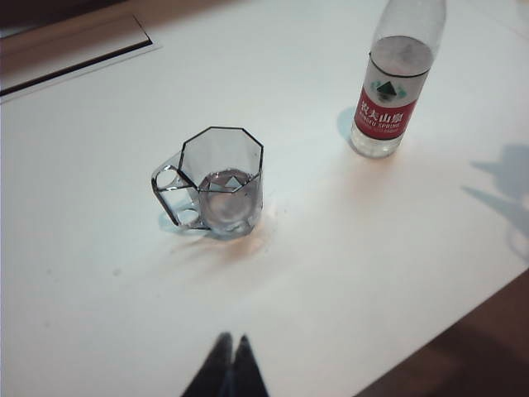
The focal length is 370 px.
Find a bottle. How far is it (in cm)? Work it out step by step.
Position in the image: (407, 39)
Opposite edges: (367, 68), (423, 82)
Size in pixels = sqrt((423 - 367)^2 + (82 - 68)^2) = 58 px
Real size: about 5.7 cm
Depth = focal length * real size / size in pixels = 370 * 5.7 / 58 = 36.4 cm
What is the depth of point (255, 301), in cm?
38.0
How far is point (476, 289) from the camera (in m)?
0.385
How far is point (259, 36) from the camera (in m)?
0.611
